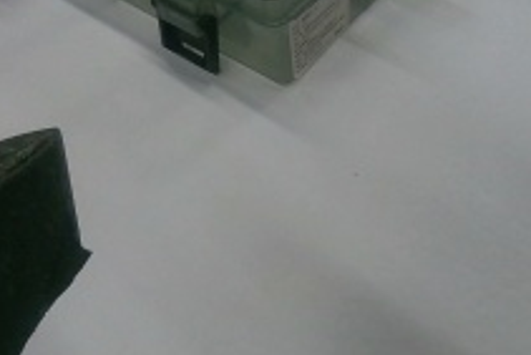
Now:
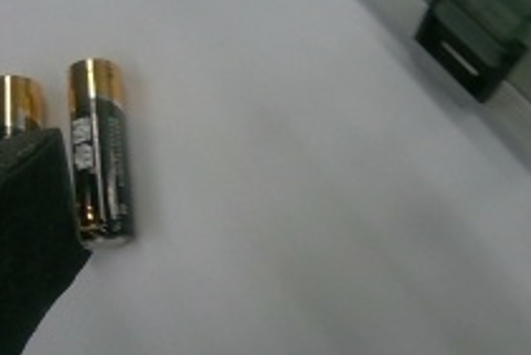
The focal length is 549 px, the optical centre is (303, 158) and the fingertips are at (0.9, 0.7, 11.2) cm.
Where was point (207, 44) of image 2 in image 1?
[16, 83]
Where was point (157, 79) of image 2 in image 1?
out of view
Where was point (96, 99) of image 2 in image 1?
out of view
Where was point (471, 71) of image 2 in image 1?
[200, 54]
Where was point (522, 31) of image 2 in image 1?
[206, 6]
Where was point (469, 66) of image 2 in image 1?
[198, 51]
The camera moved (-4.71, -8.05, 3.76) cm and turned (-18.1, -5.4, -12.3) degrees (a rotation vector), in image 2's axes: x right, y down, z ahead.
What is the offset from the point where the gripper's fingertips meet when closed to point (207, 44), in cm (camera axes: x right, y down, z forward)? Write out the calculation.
Match in image 1: (16, 83)
Lens distortion: small
Corrected for the turn = (16, 83) rotated by (18.1, 5.4, 12.3) degrees = (93, -161)
Disparity in y = -161 - 44 = -205 px
Pixels from centre = -161 - 158 = -319 px
Depth = (focal length * move down - pixels from centre * move ahead) / disparity = (549 * (-8.05) - (-319) * 3.76) / (-205) = (-4419.45 - (-1199.44)) / (-205) = -3220.01 / (-205) = 15.7 cm
Right of the camera = (x - centre x) * depth / focal length = (207 - 303) * 15.7 / 549 = -2.7 cm
Down from the camera = (y - centre y) * depth / focal length = (44 - 158) * 15.7 / 549 = -3.3 cm
Offset = (right, down, depth) - fingertips = (-2.7, -3.3, 15.7) - (0.9, 0.7, 11.2) = (-3.6, -4.0, 4.5) cm
Would closing now pinch that exact spot? no
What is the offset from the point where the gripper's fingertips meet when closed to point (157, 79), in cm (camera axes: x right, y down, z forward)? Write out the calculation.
Match in image 1: out of view, so can't triangulate
Depth: about 15.6 cm
Right of the camera = (x - centre x) * depth / focal length = (157 - 303) * 15.6 / 549 = -4.1 cm
Down from the camera = (y - centre y) * depth / focal length = (79 - 158) * 15.6 / 549 = -2.2 cm
Offset = (right, down, depth) - fingertips = (-4.1, -2.2, 15.6) - (0.9, 0.7, 11.2) = (-5.0, -2.9, 4.4) cm
Would closing now pinch that exact spot? no
